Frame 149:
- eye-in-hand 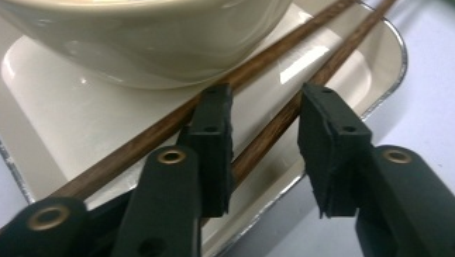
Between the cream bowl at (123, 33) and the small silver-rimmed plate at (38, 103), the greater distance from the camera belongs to the small silver-rimmed plate.
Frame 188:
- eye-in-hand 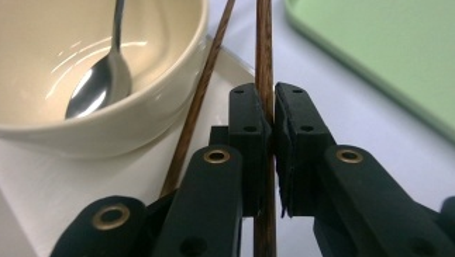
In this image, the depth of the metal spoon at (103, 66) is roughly 170 mm.
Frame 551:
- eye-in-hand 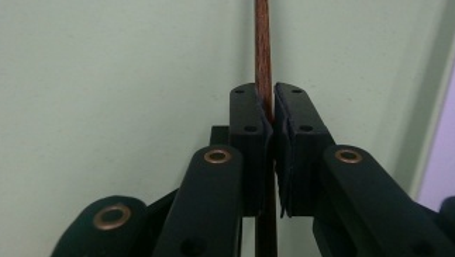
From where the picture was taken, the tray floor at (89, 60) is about 143 mm away.
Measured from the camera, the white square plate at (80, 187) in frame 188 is 168 mm away.
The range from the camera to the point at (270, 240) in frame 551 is 87 mm.
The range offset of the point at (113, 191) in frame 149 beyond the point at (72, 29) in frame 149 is 34 mm.
